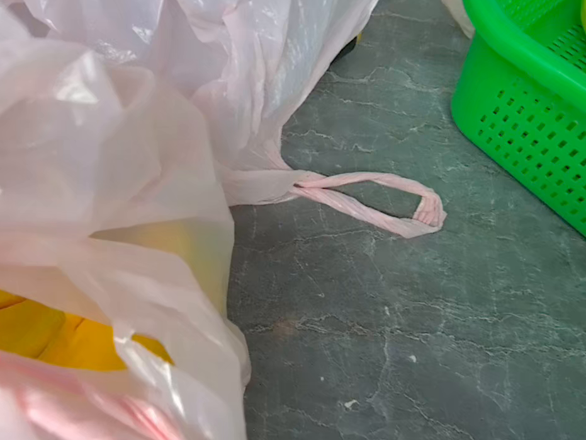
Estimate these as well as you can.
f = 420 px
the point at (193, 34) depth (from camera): 9 inches
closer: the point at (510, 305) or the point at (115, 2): The point at (115, 2)
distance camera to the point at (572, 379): 11 inches
